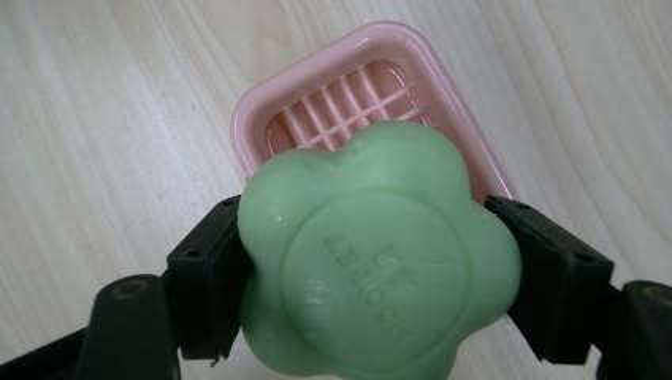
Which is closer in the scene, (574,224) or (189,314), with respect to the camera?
(189,314)

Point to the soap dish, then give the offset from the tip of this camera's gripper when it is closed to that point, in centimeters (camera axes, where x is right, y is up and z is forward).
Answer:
[262, 119], offset (-3.7, 3.4, 2.1)

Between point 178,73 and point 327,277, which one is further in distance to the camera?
point 178,73

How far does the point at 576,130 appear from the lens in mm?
158

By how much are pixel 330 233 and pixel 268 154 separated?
0.07m

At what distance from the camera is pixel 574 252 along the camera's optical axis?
67 millimetres

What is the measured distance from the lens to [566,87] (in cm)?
15.8

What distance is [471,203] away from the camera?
74 mm

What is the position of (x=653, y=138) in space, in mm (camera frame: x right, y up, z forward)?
(145, 23, 156)

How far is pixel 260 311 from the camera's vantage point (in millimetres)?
75

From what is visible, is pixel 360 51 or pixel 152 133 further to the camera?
pixel 152 133

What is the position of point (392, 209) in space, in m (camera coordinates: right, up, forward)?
(0.011, -0.004, 0.068)

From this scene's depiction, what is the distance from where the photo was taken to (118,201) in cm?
16.5

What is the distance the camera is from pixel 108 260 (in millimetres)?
165

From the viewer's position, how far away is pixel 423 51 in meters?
0.13

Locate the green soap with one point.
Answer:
(378, 262)

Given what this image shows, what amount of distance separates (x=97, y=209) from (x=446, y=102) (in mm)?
167

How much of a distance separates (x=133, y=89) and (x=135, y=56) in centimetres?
1.6

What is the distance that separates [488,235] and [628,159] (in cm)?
13.5
